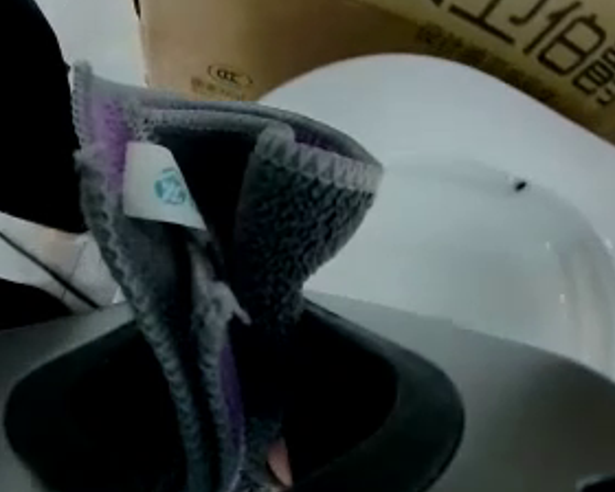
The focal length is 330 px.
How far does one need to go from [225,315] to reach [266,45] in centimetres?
33.6

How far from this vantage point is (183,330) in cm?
8.0

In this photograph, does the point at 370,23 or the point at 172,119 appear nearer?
the point at 172,119

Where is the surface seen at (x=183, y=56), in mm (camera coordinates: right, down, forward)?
(-156, -237, 352)

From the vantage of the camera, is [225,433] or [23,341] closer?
[23,341]

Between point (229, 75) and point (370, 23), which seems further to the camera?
point (229, 75)

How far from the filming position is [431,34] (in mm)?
274

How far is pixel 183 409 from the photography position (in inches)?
3.23

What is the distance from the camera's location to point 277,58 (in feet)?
1.097

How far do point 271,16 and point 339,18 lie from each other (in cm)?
7.2

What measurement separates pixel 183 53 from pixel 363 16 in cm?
23.3

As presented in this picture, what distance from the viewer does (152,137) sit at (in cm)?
7.6

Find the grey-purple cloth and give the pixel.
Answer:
(218,211)

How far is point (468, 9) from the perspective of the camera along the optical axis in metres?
0.242

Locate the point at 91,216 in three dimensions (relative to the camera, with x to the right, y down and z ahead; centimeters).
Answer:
(-4.5, -0.4, 6.1)

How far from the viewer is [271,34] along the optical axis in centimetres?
30.3

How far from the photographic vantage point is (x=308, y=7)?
0.869ft

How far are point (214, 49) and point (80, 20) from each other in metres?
1.013
